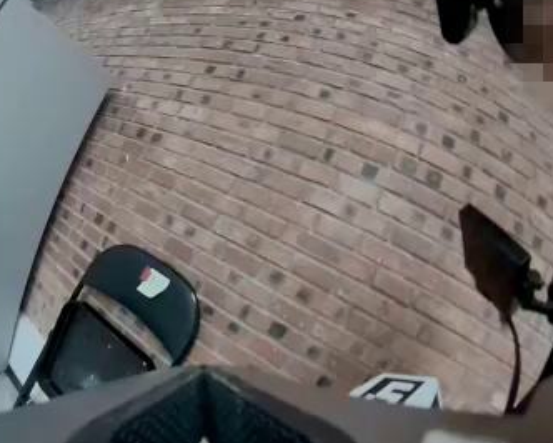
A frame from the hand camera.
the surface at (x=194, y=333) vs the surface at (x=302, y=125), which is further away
The surface at (x=302, y=125)

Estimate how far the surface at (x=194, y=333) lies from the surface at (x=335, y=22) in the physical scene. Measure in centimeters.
107.4 centimeters

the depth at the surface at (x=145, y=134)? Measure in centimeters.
77.2 centimeters

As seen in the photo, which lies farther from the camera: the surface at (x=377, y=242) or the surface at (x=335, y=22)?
The surface at (x=335, y=22)

